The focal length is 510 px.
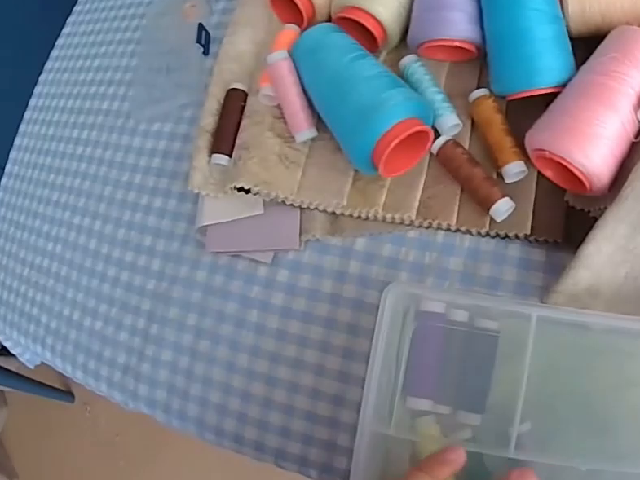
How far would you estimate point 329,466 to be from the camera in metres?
0.30

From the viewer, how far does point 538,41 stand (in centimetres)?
25.8

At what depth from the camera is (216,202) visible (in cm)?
35.2

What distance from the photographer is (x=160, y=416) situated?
0.36 meters

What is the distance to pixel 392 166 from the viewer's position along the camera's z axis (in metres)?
0.29

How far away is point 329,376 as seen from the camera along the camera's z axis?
31.6 cm

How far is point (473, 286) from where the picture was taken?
0.970ft

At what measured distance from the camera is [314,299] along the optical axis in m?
0.33

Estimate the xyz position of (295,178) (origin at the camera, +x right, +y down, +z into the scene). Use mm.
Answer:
(-16, -39, 328)

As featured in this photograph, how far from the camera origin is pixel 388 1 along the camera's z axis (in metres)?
0.31

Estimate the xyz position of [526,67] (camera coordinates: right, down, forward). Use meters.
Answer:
(0.118, -0.103, 0.266)

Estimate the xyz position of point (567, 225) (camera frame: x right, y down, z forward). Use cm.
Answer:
(14.6, -0.8, 27.3)
